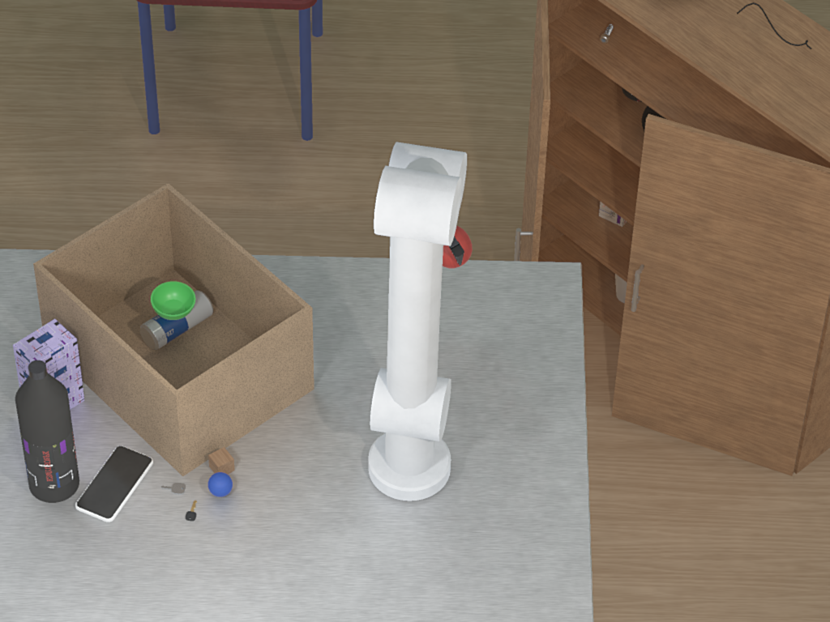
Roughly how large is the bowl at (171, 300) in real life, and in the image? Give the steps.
Actual span ≈ 7.9 cm
Opposite edges: (151, 300), (194, 300)
Apparent span = 194 − 151 = 43 px
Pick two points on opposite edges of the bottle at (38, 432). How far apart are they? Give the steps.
Actual span ≈ 8.7 cm
Opposite edges: (20, 435), (72, 427)
Apparent span = √((72 − 20)² + (435 − 427)²) = 53 px
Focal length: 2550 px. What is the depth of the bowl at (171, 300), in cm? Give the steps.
Depth = focal length × actual span / apparent span = 2550 × 7.9 / 43 = 468.5 cm
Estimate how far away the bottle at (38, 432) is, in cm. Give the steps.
Depth = focal length × actual span / apparent span = 2550 × 8.7 / 53 = 418.6 cm
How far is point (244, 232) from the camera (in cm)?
609.3
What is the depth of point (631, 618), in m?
5.370
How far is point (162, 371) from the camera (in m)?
4.580
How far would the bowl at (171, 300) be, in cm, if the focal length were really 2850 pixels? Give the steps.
Depth = focal length × actual span / apparent span = 2850 × 7.9 / 43 = 523.6 cm
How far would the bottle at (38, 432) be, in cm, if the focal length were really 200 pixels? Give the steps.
Depth = focal length × actual span / apparent span = 200 × 8.7 / 53 = 32.8 cm
